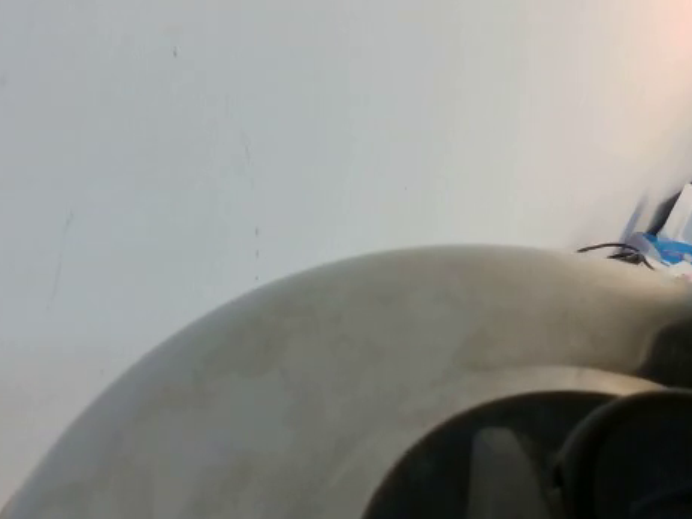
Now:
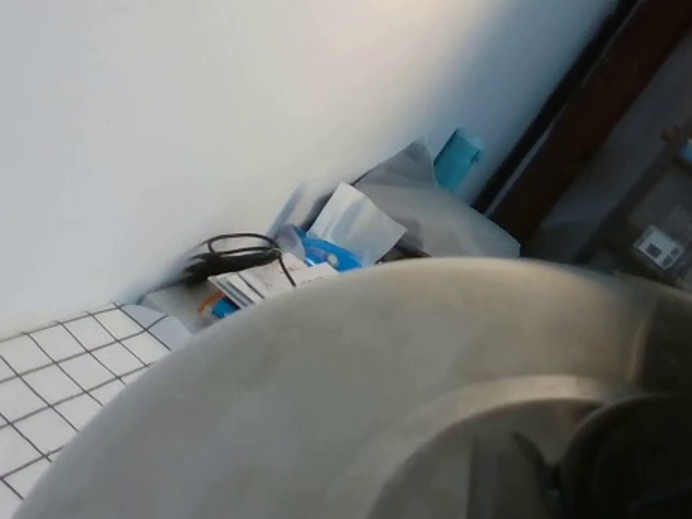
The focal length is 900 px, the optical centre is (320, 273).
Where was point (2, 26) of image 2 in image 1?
[437, 100]
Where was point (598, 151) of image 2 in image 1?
out of view
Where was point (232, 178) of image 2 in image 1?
[591, 194]
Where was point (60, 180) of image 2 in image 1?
[471, 215]
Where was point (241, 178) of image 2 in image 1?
[598, 193]
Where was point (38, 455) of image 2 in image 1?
hidden
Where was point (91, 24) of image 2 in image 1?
[491, 84]
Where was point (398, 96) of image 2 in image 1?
out of view
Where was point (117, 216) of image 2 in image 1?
[507, 241]
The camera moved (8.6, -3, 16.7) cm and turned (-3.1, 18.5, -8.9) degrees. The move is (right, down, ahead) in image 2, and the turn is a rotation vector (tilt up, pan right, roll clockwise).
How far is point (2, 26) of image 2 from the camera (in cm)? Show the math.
Match in image 1: (437, 100)
Lens distortion: small
With the camera's turn undone = (437, 100) rotated by (3.1, -18.5, 8.9) degrees = (174, 45)
Parallax in x = 174 − 2 = 172 px
Pixels from centre = 174 − 320 = -146 px
Depth = (focal length × move right − pixels from centre × move ahead) / parallax = (900 × 8.6 − (-146) × 16.7) / 172 = (7740 − (-2438.2)) / 172 = 10178.2 / 172 = 59.2 cm
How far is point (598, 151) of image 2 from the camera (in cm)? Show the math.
Match in image 1: out of view, so can't triangulate
Depth by eye ≈ 304.0 cm
